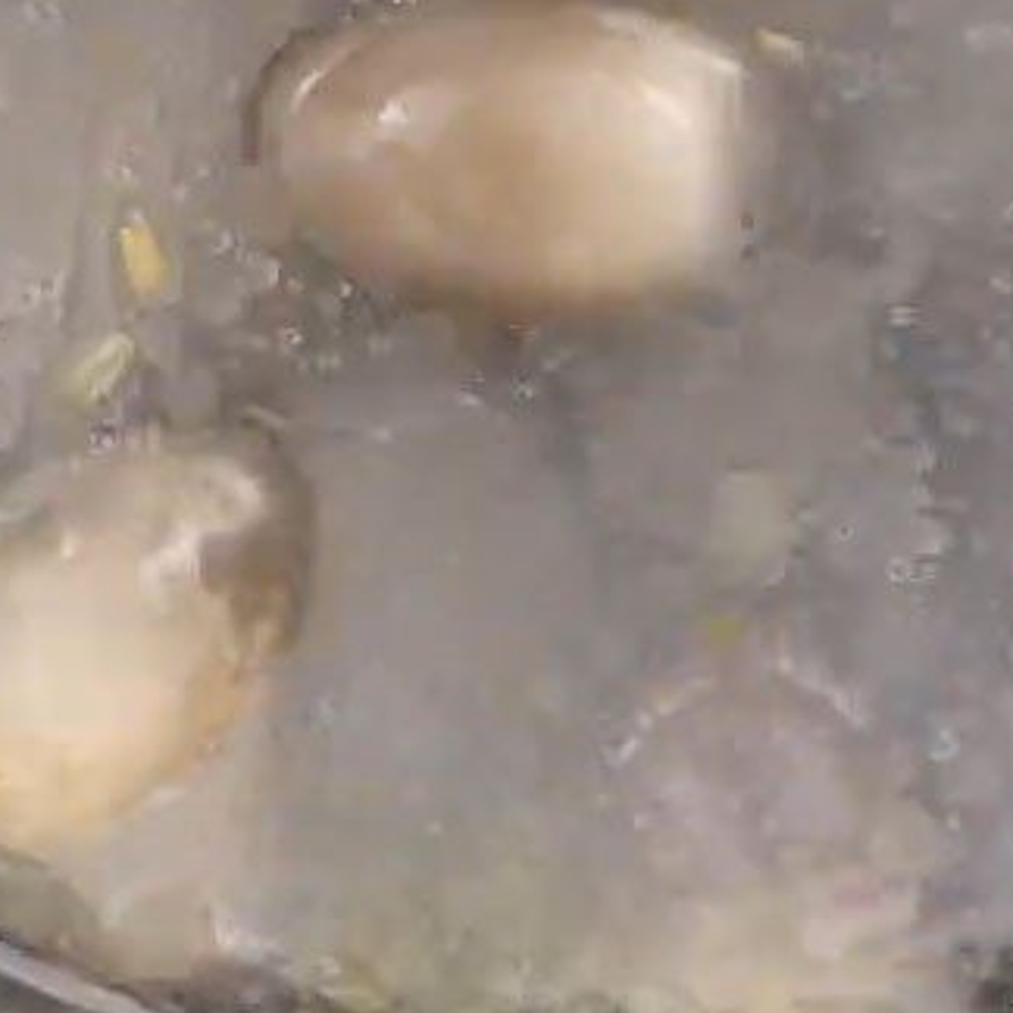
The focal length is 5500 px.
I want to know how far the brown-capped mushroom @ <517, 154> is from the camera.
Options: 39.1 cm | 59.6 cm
39.1 cm

